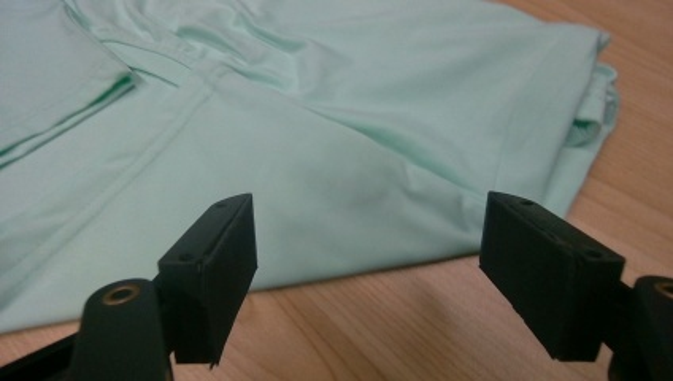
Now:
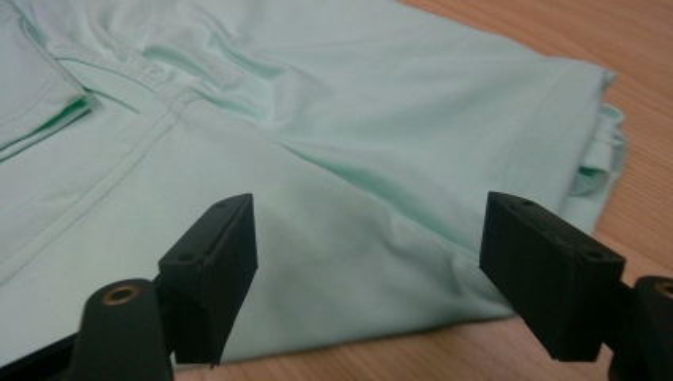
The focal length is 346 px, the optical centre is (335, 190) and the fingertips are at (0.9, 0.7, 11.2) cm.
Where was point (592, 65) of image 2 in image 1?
[589, 29]
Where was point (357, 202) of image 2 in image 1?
[377, 156]
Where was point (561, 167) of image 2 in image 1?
[557, 122]
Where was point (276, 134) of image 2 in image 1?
[303, 100]
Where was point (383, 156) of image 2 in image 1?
[399, 119]
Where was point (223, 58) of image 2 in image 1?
[249, 35]
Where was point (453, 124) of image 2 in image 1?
[461, 88]
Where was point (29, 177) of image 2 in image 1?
[90, 143]
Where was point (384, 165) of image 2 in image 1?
[401, 127]
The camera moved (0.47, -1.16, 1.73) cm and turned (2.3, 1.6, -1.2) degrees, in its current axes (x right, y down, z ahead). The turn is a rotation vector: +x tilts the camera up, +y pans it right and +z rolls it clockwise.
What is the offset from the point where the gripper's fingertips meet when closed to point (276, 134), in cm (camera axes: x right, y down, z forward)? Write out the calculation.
Match in image 1: (303, 100)
Lens distortion: small
Corrected for the turn = (303, 100) rotated by (-2.3, -1.6, 1.2) degrees = (295, 114)
Parallax in y = 114 − 134 = -20 px
Pixels from centre = 114 − 190 = -76 px
Depth = (focal length × move down − pixels from centre × move ahead) ÷ parallax = (346 × (-1.16) − (-76) × 1.73) ÷ (-20) = (-401.36 − (-131.48)) ÷ (-20) = -269.88 ÷ (-20) = 13.5 cm
Right of the camera = (x − centre x) × depth ÷ focal length = (276 − 335) × 13.5 ÷ 346 = -2.3 cm
Down from the camera = (y − centre y) × depth ÷ focal length = (134 − 190) × 13.5 ÷ 346 = -2.2 cm
From the fingertips = (right, down, depth) − fingertips = (-2.3, -2.2, 13.5) − (0.9, 0.7, 11.2) = (-3.2, -2.9, 2.3) cm
Would closing now pinch that exact spot? no
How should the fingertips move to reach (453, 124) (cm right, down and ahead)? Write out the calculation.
Match in image 1: (461, 88)
Lens distortion: small
Corrected for the turn = (461, 88) rotated by (-2.3, -1.6, 1.2) degrees = (451, 106)
Parallax in y = 106 − 124 = -18 px
Pixels from centre = 106 − 190 = -84 px
Depth = (focal length × move down − pixels from centre × move ahead) ÷ parallax = (346 × (-1.16) − (-84) × 1.73) ÷ (-18) = (-401.36 − (-145.32)) ÷ (-18) = -256.04 ÷ (-18) = 14.2 cm
Right of the camera = (x − centre x) × depth ÷ focal length = (453 − 335) × 14.2 ÷ 346 = 4.8 cm
Down from the camera = (y − centre y) × depth ÷ focal length = (124 − 190) × 14.2 ÷ 346 = -2.7 cm
From the fingertips = (right, down, depth) − fingertips = (4.8, -2.7, 14.2) − (0.9, 0.7, 11.2) = (3.9, -3.4, 3.0) cm
Would closing now pinch that exact spot? no
